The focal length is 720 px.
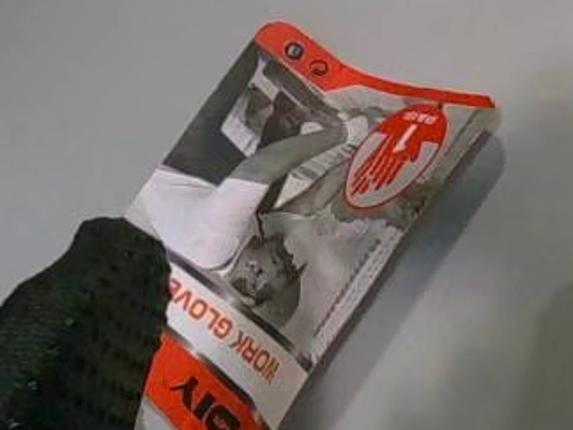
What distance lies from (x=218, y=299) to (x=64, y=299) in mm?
58

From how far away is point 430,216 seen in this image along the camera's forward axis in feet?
0.385

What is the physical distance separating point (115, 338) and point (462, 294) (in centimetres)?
5.2

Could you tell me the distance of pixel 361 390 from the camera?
0.360 feet

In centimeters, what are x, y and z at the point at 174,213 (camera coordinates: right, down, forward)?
(-2.3, 0.0, 14.7)

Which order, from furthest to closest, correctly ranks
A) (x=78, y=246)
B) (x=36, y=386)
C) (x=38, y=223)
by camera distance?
(x=38, y=223), (x=78, y=246), (x=36, y=386)

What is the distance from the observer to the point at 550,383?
0.093 metres

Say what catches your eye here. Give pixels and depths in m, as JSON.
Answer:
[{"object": "package", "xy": [306, 225], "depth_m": 0.131}]

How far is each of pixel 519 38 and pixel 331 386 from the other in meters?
0.068

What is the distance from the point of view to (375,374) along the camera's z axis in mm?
109

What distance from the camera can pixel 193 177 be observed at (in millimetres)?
149

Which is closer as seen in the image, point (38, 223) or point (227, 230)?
point (227, 230)

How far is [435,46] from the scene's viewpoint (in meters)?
0.135

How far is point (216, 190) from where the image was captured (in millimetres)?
145

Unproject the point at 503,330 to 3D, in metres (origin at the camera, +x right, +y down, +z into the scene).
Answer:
(0.031, 0.016, 0.100)

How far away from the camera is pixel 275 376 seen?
0.119m

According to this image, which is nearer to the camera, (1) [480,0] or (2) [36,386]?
(2) [36,386]

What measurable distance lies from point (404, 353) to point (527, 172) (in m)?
0.034
